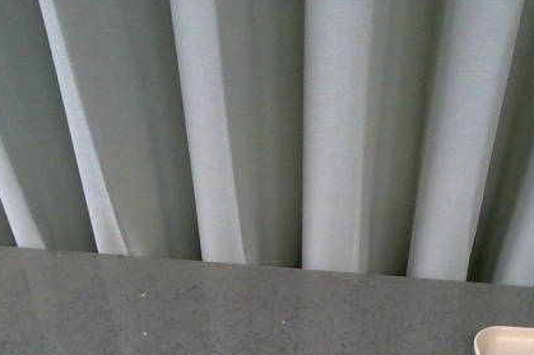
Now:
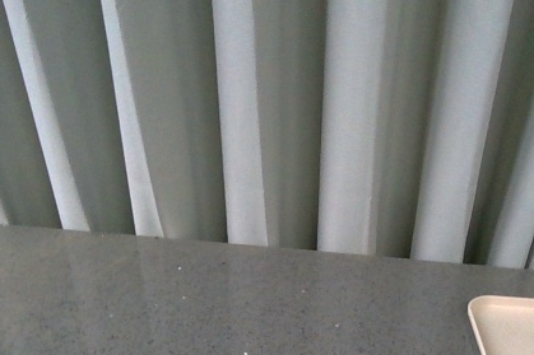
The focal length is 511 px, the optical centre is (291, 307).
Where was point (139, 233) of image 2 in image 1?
[101, 251]
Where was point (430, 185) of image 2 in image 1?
[428, 195]
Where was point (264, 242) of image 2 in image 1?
[241, 259]
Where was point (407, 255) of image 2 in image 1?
[403, 272]
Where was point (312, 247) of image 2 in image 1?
[296, 265]
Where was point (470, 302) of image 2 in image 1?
[477, 334]
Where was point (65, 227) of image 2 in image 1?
[19, 244]
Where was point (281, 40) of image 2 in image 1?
[251, 29]
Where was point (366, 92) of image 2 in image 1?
[352, 90]
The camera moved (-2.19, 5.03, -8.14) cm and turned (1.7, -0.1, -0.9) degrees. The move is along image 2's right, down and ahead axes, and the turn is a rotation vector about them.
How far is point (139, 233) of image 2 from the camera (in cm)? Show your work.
Match in image 1: (101, 251)
Lens distortion: small
Without the rotation = (101, 251) rotated by (-1.7, 0.1, 0.9) degrees = (103, 263)
Parallax in x = 103 - 139 = -36 px
Pixels from centre = 103 - 291 = -188 px
Depth = (focal length · move right - pixels from centre · move ahead) / parallax = (511 · (-2.19) - (-188) · (-8.14)) / (-36) = (-1119.09 - 1530.32) / (-36) = -2649.41 / (-36) = 73.6 cm
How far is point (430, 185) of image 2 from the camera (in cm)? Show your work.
Match in image 1: (428, 195)
Lens distortion: small
Without the rotation = (428, 195) rotated by (-1.7, 0.1, 0.9) degrees = (430, 213)
Parallax in y = 213 - 185 = 28 px
Pixels from centre = 213 - 307 = -94 px
Depth = (focal length · move down - pixels from centre · move ahead) / parallax = (511 · 5.03 - (-94) · (-8.14)) / 28 = (2570.33 - 765.16) / 28 = 1805.17 / 28 = 64.5 cm
